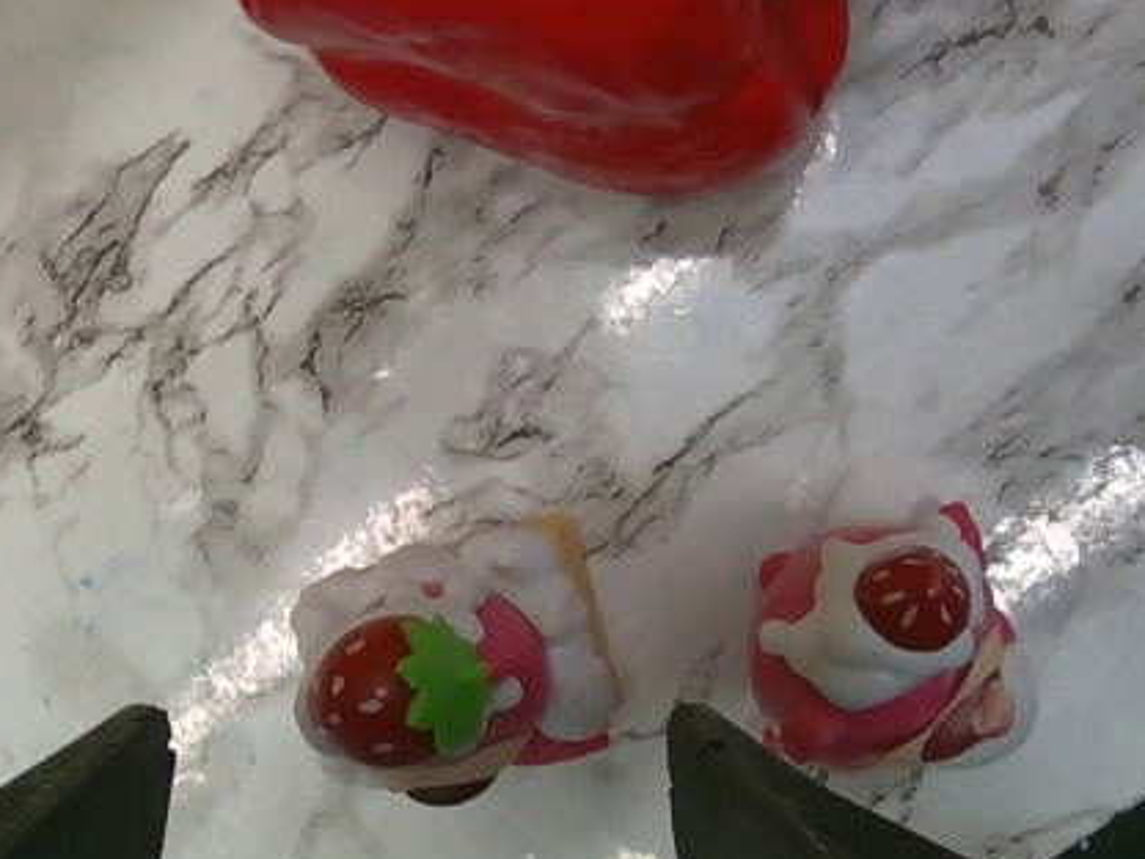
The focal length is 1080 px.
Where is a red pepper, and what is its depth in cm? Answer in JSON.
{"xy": [628, 59], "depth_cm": 13.2}
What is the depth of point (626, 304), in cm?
19.4
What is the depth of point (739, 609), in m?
0.196
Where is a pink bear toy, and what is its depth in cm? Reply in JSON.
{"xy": [884, 664], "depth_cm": 13.3}
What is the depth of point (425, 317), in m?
0.202
